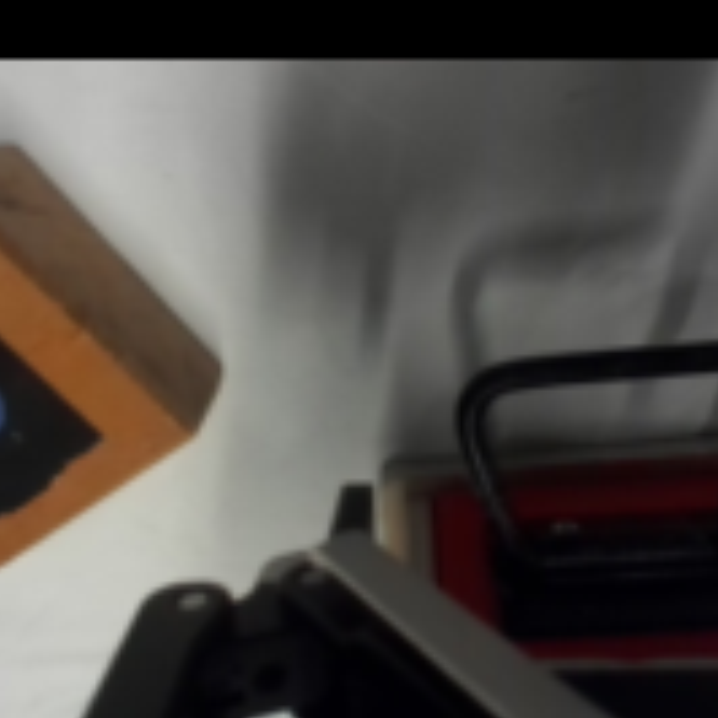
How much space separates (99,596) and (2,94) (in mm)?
182

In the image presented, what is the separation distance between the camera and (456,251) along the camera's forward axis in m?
0.201

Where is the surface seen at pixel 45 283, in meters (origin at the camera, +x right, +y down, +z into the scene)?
(-0.078, -0.019, 0.174)

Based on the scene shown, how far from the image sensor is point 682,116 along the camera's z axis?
182mm

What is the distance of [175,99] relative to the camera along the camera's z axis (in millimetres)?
189

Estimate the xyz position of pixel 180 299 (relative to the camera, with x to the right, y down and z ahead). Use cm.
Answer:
(-5.5, -1.8, 21.2)

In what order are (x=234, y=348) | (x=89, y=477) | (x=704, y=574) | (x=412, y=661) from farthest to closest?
(x=234, y=348) → (x=89, y=477) → (x=704, y=574) → (x=412, y=661)

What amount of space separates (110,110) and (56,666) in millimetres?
228

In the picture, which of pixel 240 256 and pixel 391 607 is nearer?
pixel 391 607

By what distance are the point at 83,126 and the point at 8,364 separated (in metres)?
0.069

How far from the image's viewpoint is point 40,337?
0.178m

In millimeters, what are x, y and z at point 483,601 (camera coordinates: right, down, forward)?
(35, 68, 176)

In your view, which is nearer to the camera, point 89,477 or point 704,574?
point 704,574

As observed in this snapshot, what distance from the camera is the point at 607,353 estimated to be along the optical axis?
0.163 meters

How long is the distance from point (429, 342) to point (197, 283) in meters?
0.075

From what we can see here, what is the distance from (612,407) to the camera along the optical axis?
0.715 ft

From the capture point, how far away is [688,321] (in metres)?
0.205

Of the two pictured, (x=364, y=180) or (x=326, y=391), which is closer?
(x=364, y=180)

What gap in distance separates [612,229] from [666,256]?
0.020m

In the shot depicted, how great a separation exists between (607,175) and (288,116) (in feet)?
0.303

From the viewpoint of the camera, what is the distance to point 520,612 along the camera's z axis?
171 mm

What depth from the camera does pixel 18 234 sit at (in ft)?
0.574

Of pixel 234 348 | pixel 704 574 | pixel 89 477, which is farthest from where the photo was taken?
pixel 234 348
